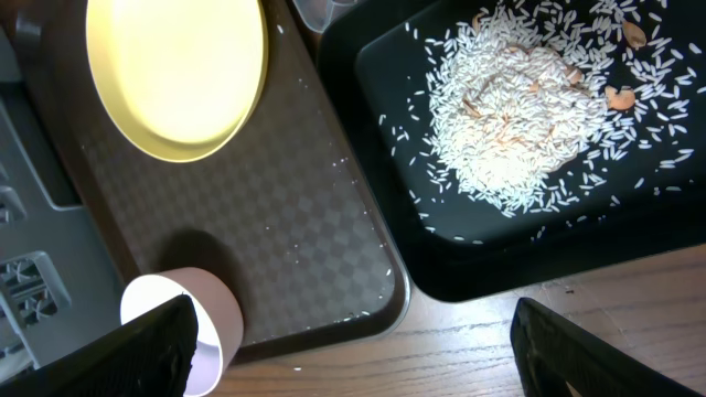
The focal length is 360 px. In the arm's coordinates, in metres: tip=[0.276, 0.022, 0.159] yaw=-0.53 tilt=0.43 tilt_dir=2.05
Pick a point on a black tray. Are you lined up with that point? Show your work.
Black tray: at (371, 54)
Where the gripper would land: (438, 201)
Error right in the picture ≈ -0.051 m
Error up in the picture ≈ 0.100 m
Picture right, in the arm's axes = (cos(yaw), sin(yaw)) = (cos(-0.53), sin(-0.53)) = (0.863, -0.506)
Picture up, in the arm's axes = (-sin(yaw), cos(yaw)) = (0.506, 0.863)
Move = error right × picture right + error up × picture up = -0.051 × (0.863, -0.506) + 0.100 × (0.506, 0.863) = (0.007, 0.112) m
Goal = tip + move = (0.276, 0.022) + (0.007, 0.112) = (0.283, 0.134) m
Length of the move = √(0.007² + 0.112²) = 0.112 m
Lined up (within 0.02 m)? 0.112 ≥ 0.02, so no
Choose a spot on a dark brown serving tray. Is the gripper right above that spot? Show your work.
Dark brown serving tray: at (258, 214)
Where the gripper would land: (438, 201)
Error right in the picture ≈ -0.151 m
Error up in the picture ≈ -0.025 m
Picture right, in the arm's axes = (cos(yaw), sin(yaw)) = (cos(-0.53), sin(-0.53)) = (0.863, -0.506)
Picture up, in the arm's axes = (-sin(yaw), cos(yaw)) = (0.506, 0.863)
Move = error right × picture right + error up × picture up = -0.151 × (0.863, -0.506) + (-0.025) × (0.506, 0.863) = (-0.143, 0.055) m
Goal = tip + move = (0.276, 0.022) + (-0.143, 0.055) = (0.133, 0.077) m
Length of the move = √((-0.143)² + 0.055²) = 0.153 m
Lined up (within 0.02 m)? 0.153 ≥ 0.02, so no
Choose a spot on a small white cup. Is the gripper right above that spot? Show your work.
Small white cup: at (152, 288)
Where the gripper would land: (438, 201)
Error right in the picture ≈ -0.237 m
Error up in the picture ≈ -0.092 m
Picture right, in the arm's axes = (cos(yaw), sin(yaw)) = (cos(-0.53), sin(-0.53)) = (0.863, -0.506)
Picture up, in the arm's axes = (-sin(yaw), cos(yaw)) = (0.506, 0.863)
Move = error right × picture right + error up × picture up = -0.237 × (0.863, -0.506) + (-0.092) × (0.506, 0.863) = (-0.251, 0.041) m
Goal = tip + move = (0.276, 0.022) + (-0.251, 0.041) = (0.025, 0.063) m
Length of the move = √((-0.251)² + 0.041²) = 0.254 m
Lined up (within 0.02 m)? 0.254 ≥ 0.02, so no
